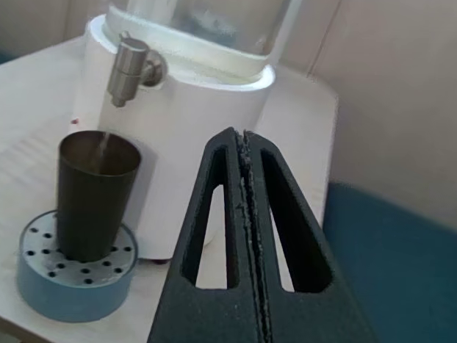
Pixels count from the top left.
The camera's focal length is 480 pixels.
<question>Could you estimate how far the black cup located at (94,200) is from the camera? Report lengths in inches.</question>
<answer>Depth: 16.9 inches.</answer>
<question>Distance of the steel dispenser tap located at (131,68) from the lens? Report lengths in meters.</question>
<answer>Estimated at 0.396 meters.</answer>
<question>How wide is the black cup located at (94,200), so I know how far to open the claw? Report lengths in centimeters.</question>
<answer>Close to 6.6 centimeters.</answer>
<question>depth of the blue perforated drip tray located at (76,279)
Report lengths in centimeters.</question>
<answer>It's about 45.0 centimeters away.</answer>
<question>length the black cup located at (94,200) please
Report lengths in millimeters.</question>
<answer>Maybe 131 millimeters.</answer>
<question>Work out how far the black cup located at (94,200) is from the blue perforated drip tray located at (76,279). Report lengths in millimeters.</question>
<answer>Around 82 millimeters.</answer>
